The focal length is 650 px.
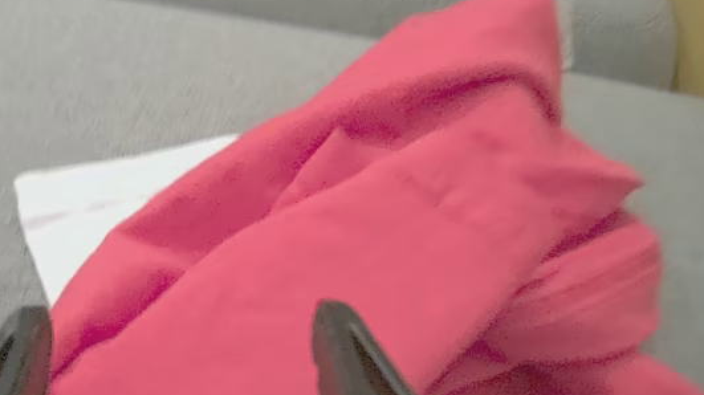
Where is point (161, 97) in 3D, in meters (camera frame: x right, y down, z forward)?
(-0.075, -0.041, 0.257)

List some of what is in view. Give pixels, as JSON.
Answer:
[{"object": "garment", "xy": [353, 267]}]

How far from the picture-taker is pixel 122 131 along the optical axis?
0.234 meters

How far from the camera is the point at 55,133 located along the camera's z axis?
0.748 ft

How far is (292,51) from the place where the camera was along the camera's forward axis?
301 millimetres

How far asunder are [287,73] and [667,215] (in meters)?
0.147

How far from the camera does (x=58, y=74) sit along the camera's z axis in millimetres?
257

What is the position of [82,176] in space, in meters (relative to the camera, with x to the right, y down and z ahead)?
(-0.090, -0.008, 0.212)

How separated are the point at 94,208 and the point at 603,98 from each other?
220mm

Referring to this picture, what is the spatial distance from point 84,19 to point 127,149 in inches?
4.19

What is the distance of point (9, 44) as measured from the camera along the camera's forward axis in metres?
0.269

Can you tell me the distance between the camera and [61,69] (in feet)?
0.854

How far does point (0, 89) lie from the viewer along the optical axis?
241 mm

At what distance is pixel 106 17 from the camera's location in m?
0.300
